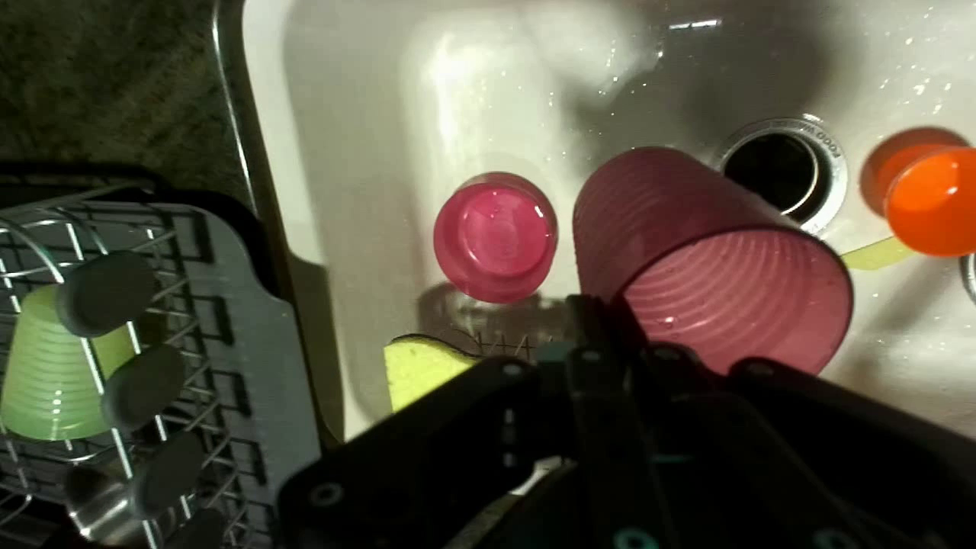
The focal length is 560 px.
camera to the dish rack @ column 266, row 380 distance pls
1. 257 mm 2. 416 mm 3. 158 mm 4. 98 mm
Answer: 2
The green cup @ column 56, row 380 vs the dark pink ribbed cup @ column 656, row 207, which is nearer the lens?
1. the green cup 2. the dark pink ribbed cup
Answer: 2
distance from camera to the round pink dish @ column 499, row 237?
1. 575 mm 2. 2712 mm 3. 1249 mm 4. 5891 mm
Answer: 1
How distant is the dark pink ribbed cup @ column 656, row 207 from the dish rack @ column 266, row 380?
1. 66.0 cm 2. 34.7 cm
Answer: 2
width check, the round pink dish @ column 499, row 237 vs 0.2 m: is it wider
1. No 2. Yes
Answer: 1
